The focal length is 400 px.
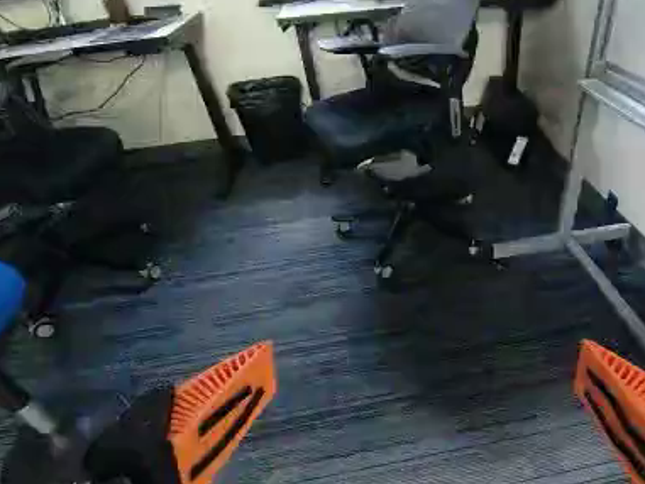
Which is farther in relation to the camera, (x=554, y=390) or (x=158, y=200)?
(x=158, y=200)

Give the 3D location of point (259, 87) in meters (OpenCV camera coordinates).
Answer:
(-0.309, -0.814, 2.291)

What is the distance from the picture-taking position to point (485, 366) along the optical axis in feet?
3.628

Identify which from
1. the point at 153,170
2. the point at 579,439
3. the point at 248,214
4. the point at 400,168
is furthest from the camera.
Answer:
the point at 153,170

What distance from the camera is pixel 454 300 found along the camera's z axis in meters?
1.335

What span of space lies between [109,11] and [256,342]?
180.8 centimetres

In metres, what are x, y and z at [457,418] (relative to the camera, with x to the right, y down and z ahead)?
(0.356, 0.474, 1.007)

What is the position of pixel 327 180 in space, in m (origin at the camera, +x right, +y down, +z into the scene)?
(0.037, -0.322, 2.182)

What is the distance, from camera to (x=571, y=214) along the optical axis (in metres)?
1.271

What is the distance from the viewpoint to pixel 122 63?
242.9 cm

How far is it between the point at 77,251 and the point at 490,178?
184.4cm

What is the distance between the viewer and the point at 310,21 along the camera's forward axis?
176.7cm

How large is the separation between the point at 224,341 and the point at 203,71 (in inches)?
57.83

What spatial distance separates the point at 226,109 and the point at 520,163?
5.557 ft

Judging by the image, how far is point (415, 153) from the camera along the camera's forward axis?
52.96 inches

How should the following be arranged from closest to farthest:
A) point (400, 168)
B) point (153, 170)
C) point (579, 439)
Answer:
point (579, 439)
point (400, 168)
point (153, 170)

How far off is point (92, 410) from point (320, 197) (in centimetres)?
123.2

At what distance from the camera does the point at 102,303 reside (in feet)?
5.625

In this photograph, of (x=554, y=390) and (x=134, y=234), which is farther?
(x=134, y=234)

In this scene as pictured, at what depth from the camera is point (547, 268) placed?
4.401 feet

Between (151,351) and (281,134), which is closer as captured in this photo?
(151,351)

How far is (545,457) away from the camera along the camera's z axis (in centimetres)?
86.9

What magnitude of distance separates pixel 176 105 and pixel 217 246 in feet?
3.597
